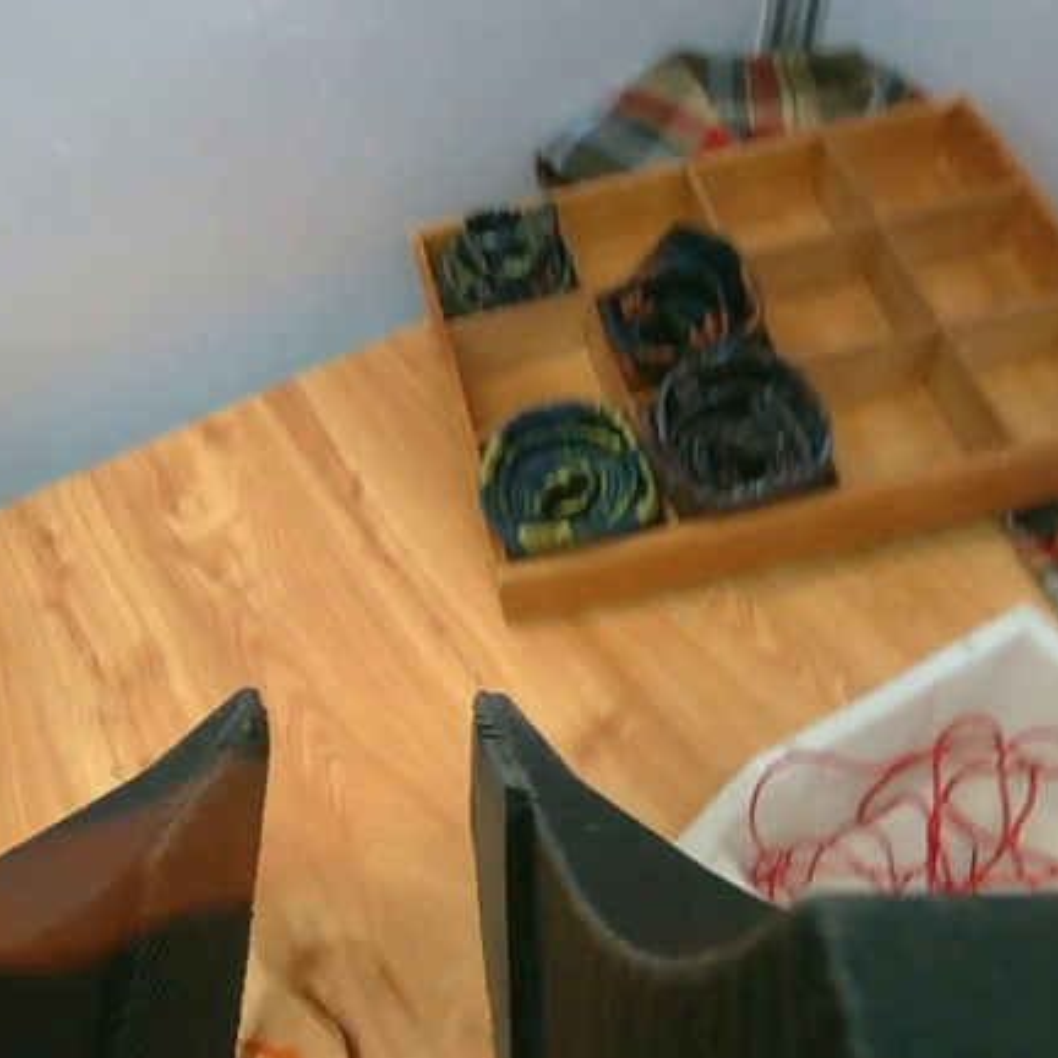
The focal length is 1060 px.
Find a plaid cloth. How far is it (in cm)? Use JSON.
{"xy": [701, 104], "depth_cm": 69.3}
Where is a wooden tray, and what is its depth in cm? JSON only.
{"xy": [1010, 397], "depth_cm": 56.5}
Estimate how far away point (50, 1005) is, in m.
0.062
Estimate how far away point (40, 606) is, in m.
0.591
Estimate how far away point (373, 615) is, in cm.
56.0
